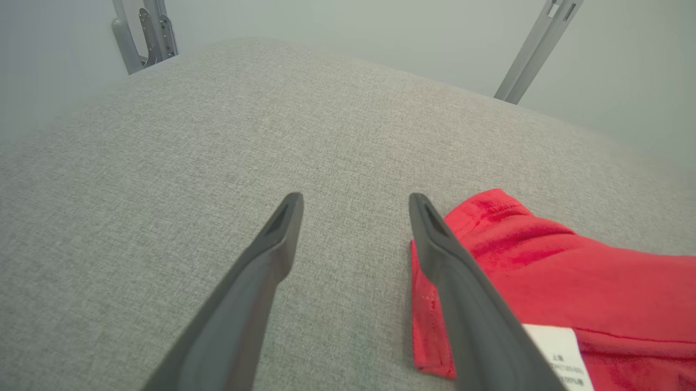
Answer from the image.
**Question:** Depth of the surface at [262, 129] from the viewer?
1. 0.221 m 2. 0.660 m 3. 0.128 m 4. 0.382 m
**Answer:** 1

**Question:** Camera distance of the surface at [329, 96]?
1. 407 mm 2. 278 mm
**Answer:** 2

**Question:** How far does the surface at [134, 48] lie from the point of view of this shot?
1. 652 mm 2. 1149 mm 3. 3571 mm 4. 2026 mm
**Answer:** 1

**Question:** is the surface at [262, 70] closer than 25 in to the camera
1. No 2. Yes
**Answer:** 2

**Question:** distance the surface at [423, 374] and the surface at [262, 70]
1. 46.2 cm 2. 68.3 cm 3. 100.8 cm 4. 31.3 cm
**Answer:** 4

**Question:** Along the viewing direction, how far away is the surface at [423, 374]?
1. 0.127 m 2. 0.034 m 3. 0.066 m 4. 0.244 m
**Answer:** 1

